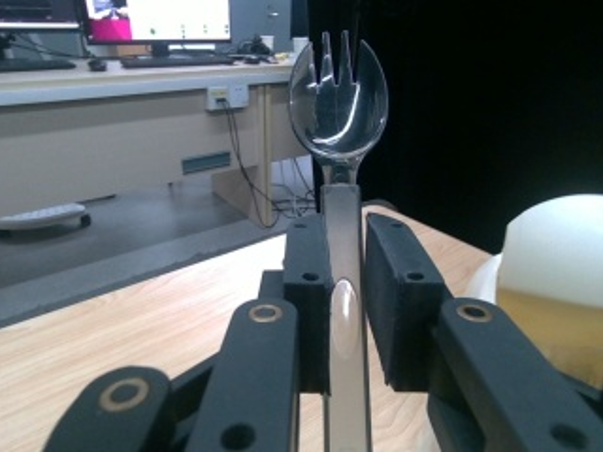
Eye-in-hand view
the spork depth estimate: 11cm
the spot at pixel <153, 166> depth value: 150cm
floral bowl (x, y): no floral bowl visible
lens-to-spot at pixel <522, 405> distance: 5cm
